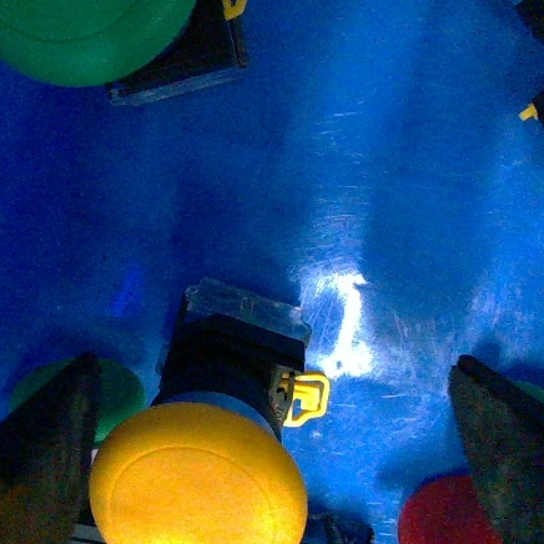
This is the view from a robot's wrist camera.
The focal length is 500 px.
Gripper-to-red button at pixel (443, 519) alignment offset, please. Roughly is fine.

Right: 5 cm / down: 7 cm.

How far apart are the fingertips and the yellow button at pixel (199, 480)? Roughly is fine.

~3 cm.

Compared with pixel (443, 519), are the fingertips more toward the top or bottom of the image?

Top.

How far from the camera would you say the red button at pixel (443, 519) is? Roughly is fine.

~14 cm.

